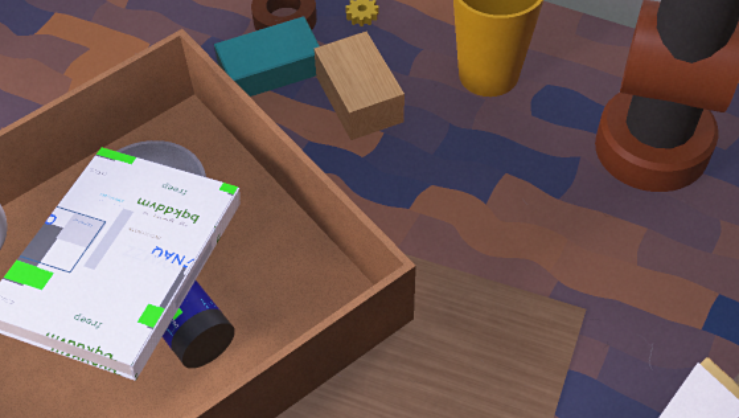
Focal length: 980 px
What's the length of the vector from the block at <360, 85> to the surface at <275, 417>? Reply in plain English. My estimate is 29.1 cm.
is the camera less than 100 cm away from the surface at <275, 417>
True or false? True
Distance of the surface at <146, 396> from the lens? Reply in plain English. The camera is 69.9 cm from the surface at <146, 396>.
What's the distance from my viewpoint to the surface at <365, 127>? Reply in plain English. Depth: 83.4 cm.
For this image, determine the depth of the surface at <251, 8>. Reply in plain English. Its depth is about 90.8 cm.
